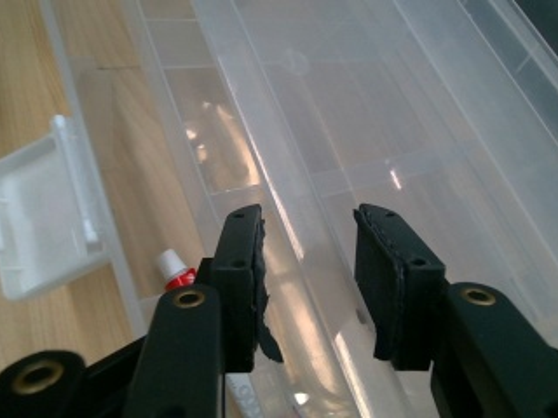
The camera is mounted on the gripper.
> Which has the lower depth value, the surface at column 53, row 93 or the small red-capped tube located at column 175, row 270?
The small red-capped tube located at column 175, row 270 is closer.
> From this vantage point, how far off is the surface at column 105, row 218?
I'd estimate 151 millimetres.
> How much farther away does the surface at column 401, row 192 sit than the surface at column 251, row 279?
Around 147 millimetres deeper.
> Not the pixel distance, the real one: how far is the surface at column 58, row 162 from the small red-capped tube located at column 175, row 270?
Just about 91 millimetres.
> how far is the surface at column 126, row 197 from the surface at column 77, row 323 in real life
Around 86 millimetres.
> The surface at column 126, row 197 or the surface at column 58, row 162: which one is nearer the camera?
The surface at column 58, row 162 is the nearer one.
> What's the camera's distance to the surface at column 77, row 323?
About 217 millimetres.
> Measure the surface at column 401, row 192 to the surface at column 53, row 93, straight line.
Roughly 256 millimetres.
